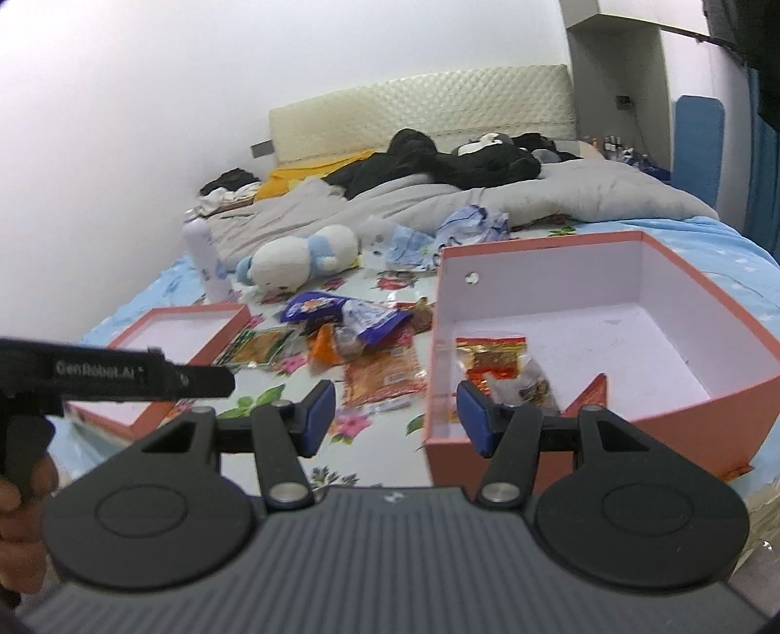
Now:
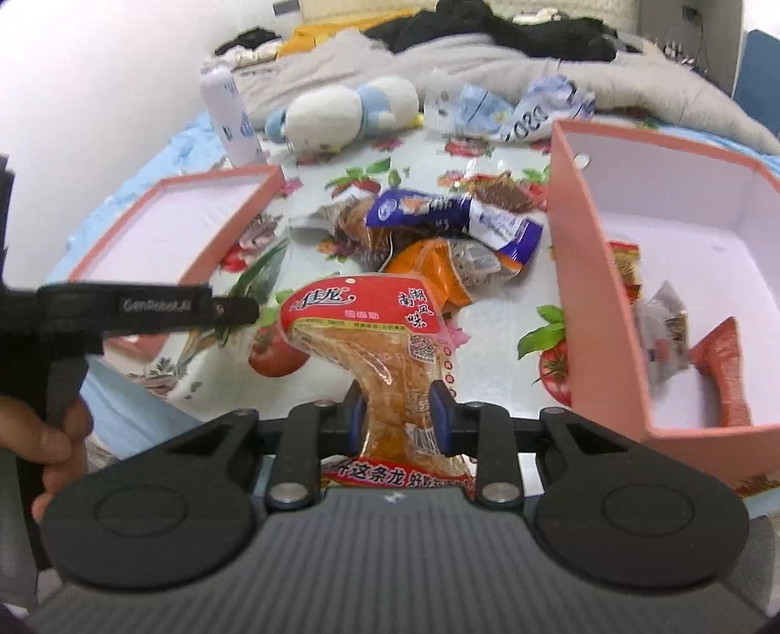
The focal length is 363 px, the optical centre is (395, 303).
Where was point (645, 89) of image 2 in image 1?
[558, 197]
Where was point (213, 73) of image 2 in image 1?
[194, 223]
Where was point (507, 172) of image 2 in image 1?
[423, 298]
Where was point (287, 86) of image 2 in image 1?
[258, 233]
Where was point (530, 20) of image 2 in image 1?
[473, 148]
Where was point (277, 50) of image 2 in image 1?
[255, 193]
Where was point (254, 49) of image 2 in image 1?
[235, 191]
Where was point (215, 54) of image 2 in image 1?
[200, 194]
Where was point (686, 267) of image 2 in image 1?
[575, 345]
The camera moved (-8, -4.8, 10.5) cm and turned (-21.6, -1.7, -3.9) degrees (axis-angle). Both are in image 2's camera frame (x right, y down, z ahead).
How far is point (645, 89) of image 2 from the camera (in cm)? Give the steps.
Match in image 1: (558, 197)
Lens distortion: too large to triangulate
Depth by eye ≈ 51.3 cm
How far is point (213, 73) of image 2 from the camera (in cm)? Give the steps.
Match in image 1: (194, 223)
Lens distortion: too large to triangulate
Depth by eye ≈ 41.2 cm
